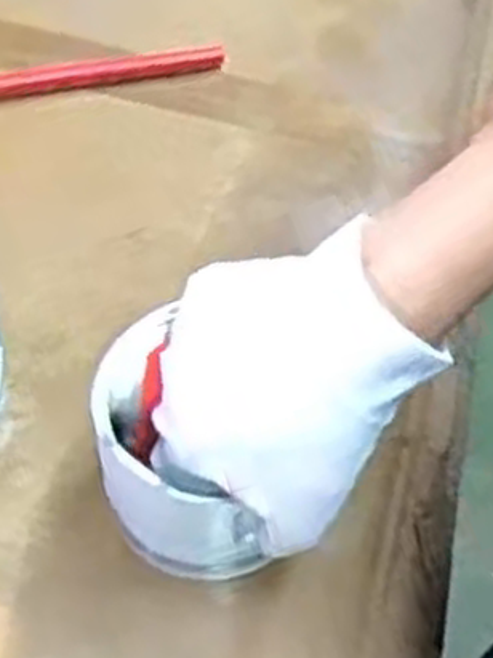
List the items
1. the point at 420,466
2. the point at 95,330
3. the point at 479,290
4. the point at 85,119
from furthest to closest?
1. the point at 85,119
2. the point at 95,330
3. the point at 420,466
4. the point at 479,290

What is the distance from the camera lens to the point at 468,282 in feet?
1.321

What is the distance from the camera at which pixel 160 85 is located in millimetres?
672

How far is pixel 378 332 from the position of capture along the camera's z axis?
40.7 cm

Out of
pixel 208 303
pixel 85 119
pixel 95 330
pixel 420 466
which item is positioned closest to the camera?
pixel 208 303

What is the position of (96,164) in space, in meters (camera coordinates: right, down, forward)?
(-0.085, -0.094, 0.645)

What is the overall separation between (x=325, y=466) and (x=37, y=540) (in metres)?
0.154

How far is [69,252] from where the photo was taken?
61.5cm

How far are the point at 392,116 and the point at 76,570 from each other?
1.059 ft

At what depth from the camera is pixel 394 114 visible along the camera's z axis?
0.672 metres

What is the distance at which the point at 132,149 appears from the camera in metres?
0.652

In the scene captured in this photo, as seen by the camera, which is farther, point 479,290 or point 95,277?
point 95,277

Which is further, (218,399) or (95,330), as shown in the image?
(95,330)

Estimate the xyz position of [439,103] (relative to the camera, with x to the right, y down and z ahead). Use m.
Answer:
(0.116, -0.135, 0.680)

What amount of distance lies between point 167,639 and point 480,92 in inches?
14.94

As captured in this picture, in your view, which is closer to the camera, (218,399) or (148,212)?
(218,399)

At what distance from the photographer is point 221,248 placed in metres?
0.627

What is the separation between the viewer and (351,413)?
41.5 cm

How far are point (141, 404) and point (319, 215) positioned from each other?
21.2 centimetres

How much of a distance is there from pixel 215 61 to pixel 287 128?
6.5 cm

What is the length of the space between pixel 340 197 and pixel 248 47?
0.406 ft

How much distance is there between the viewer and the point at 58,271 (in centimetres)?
60.9

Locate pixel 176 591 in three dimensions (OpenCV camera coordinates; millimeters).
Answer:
(-30, 111, 509)
